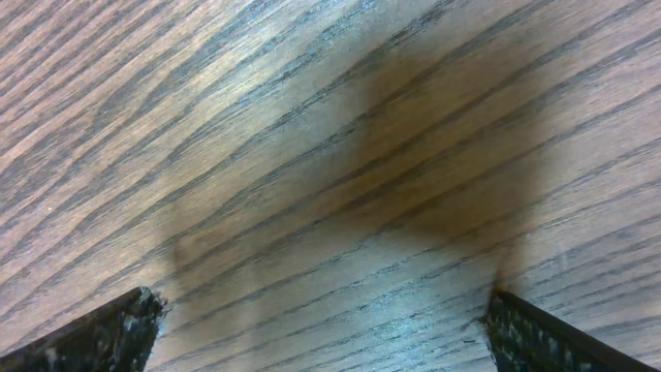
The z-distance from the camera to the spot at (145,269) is 112 mm.
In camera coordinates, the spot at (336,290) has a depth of 103 mm.
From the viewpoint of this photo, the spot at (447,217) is 91 mm away.
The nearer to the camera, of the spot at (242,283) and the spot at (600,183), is the spot at (600,183).
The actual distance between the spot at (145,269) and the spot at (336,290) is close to 65 mm.
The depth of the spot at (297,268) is 103 mm.
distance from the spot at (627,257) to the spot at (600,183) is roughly 23 mm
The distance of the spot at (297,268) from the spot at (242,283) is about 20 mm.
